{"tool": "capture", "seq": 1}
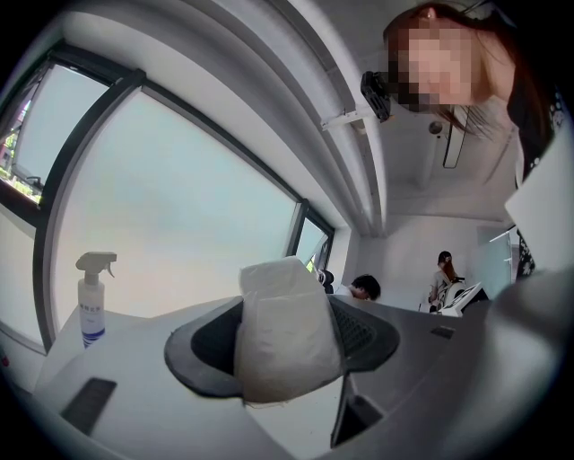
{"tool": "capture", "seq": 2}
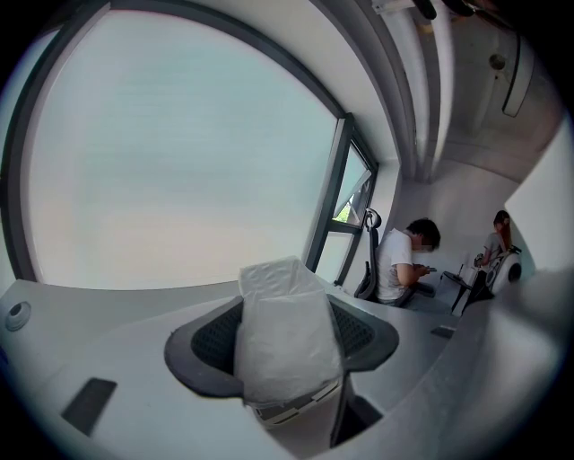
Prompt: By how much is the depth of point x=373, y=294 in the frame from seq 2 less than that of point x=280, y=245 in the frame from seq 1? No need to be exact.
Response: 405 mm

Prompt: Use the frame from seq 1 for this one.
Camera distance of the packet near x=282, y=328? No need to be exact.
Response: 85 mm

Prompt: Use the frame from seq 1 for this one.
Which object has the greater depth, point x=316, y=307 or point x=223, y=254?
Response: point x=223, y=254

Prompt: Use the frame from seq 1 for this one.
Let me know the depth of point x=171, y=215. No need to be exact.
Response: 610 mm

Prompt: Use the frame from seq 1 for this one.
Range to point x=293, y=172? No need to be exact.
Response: 1009 mm

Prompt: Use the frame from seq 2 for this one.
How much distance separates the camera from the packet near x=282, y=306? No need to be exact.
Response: 90 mm

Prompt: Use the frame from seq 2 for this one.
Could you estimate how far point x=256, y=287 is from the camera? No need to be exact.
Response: 95 mm

